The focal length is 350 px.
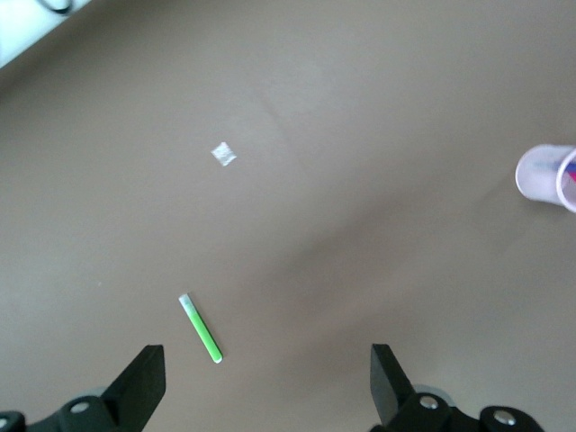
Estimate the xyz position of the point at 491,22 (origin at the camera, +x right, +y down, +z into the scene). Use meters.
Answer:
(0.285, -0.281, 0.491)

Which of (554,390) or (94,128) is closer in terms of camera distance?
(94,128)

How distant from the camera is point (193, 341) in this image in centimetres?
59.5

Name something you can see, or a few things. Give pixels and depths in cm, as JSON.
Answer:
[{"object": "holder", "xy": [545, 175], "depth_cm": 46.9}, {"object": "green pen", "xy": [201, 328], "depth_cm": 58.5}]

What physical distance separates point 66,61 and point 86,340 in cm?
45.4

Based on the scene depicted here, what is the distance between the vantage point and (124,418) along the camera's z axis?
4.52 inches

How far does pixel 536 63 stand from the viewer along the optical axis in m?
0.500

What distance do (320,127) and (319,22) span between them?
147 millimetres

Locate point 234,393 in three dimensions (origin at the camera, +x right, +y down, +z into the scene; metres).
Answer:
(-0.100, 0.307, 0.612)

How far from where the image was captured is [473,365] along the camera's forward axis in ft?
1.938

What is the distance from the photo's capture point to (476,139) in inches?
20.53

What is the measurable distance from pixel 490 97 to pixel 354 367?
48.0cm

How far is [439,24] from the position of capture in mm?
493

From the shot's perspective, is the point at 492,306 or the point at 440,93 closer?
the point at 440,93

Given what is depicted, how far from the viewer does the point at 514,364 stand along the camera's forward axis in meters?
0.589

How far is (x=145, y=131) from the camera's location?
0.531m

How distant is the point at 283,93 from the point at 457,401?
596 mm
